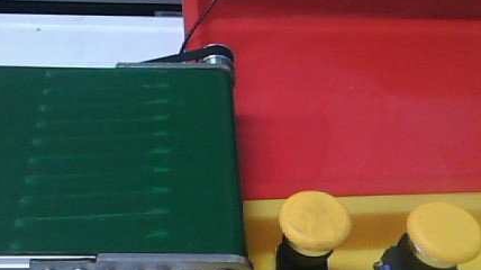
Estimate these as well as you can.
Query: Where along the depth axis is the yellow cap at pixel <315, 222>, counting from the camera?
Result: About 11.3in from the camera.
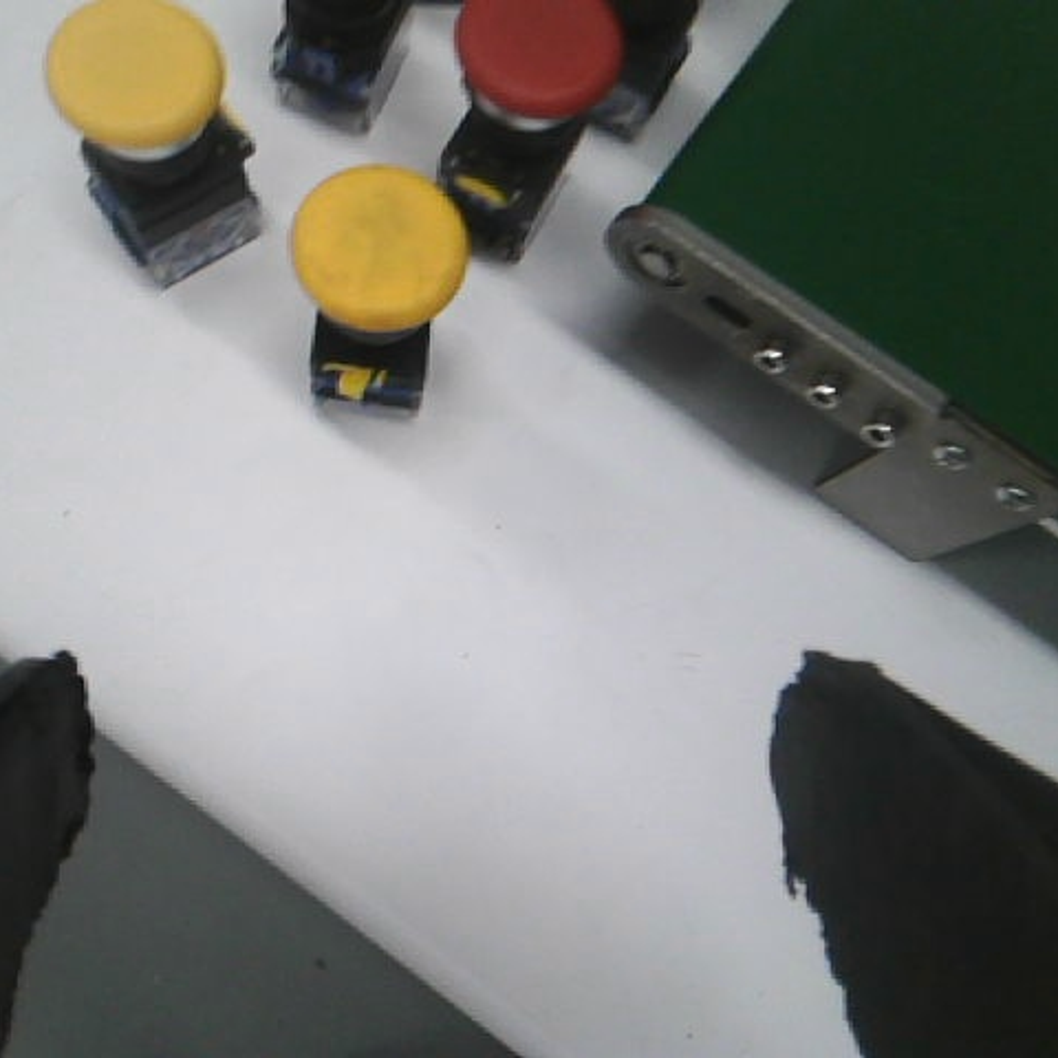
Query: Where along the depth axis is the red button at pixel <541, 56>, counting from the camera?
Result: About 9.6in from the camera.
